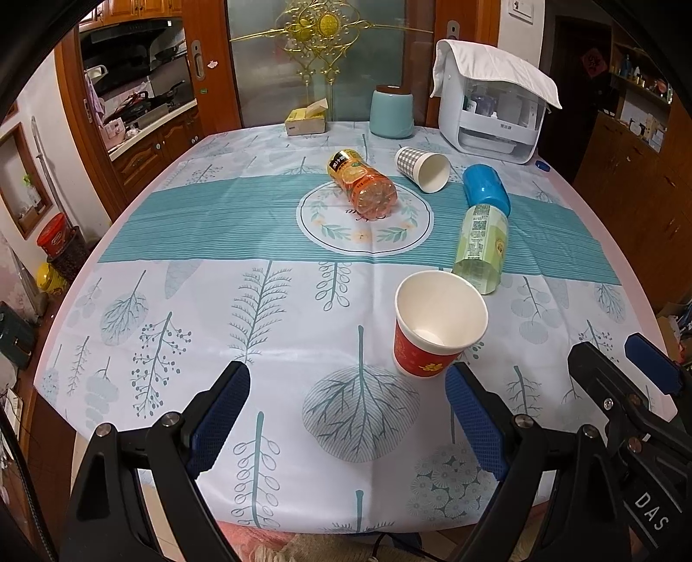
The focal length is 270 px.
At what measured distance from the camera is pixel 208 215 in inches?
15.23

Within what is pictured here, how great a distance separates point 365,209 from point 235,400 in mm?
303

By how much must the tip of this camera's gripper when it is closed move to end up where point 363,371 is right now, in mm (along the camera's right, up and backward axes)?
(17, -35, -101)

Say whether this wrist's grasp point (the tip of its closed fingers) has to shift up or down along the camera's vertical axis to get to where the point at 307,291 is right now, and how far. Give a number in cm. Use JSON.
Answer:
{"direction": "up", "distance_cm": 3.7}

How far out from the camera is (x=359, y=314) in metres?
0.269

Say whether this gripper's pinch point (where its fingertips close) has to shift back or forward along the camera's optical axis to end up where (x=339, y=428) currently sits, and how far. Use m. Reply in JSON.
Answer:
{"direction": "forward", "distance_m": 0.070}

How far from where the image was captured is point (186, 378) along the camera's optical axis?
223 mm

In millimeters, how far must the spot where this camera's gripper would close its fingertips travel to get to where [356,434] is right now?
105

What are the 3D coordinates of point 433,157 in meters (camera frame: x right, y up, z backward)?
(0.143, 0.219, -0.372)

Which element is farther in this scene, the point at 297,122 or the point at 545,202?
the point at 297,122

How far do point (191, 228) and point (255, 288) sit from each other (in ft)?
0.630

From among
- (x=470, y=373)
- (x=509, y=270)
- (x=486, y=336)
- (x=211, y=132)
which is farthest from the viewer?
(x=211, y=132)

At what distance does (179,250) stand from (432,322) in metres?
0.353

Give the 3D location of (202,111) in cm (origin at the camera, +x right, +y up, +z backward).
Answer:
(-48.3, 62.1, -65.5)

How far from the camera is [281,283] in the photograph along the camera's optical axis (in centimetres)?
29.6

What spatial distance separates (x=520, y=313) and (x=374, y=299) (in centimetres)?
17.9

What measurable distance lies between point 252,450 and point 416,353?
0.157 metres

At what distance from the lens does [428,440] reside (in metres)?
0.191

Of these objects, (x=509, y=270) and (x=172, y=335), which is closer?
(x=172, y=335)

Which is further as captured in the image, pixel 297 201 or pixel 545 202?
pixel 545 202

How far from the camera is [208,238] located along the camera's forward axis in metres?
0.350

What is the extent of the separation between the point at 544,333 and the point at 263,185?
0.491 meters

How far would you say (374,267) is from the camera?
309mm

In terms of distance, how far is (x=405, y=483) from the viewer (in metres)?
0.169

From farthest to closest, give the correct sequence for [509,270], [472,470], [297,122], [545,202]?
[297,122] > [545,202] > [509,270] > [472,470]

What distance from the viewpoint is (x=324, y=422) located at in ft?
0.669

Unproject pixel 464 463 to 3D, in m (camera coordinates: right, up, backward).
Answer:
(0.101, -0.143, -0.175)
